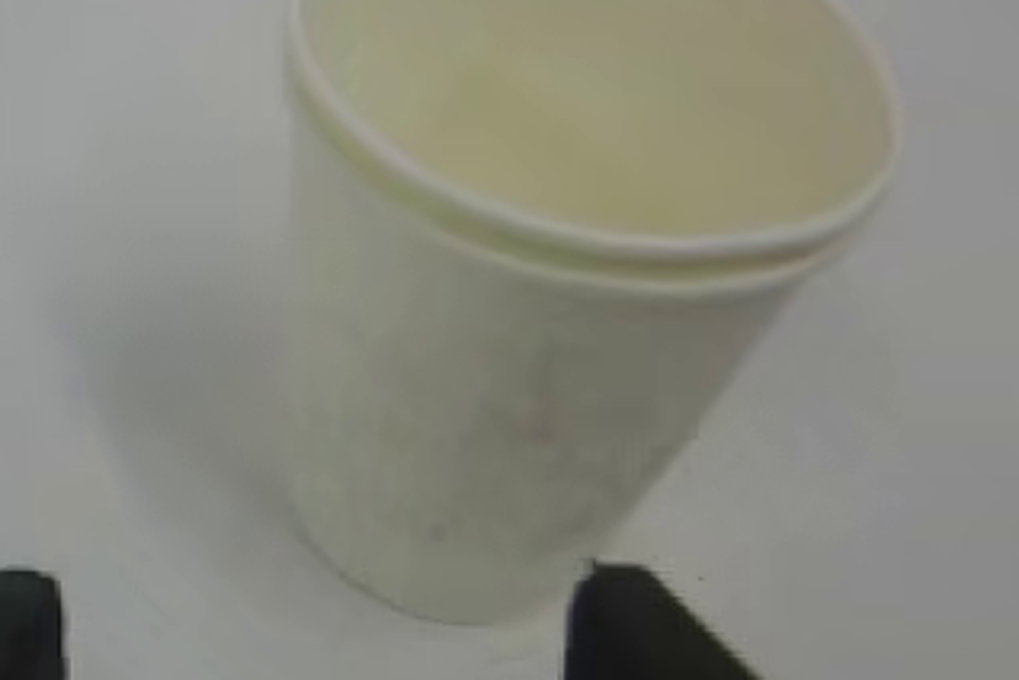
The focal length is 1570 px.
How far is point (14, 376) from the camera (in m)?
0.247
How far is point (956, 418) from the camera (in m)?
0.264
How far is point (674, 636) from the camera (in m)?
0.105
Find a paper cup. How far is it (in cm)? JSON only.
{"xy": [591, 129], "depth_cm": 22.6}
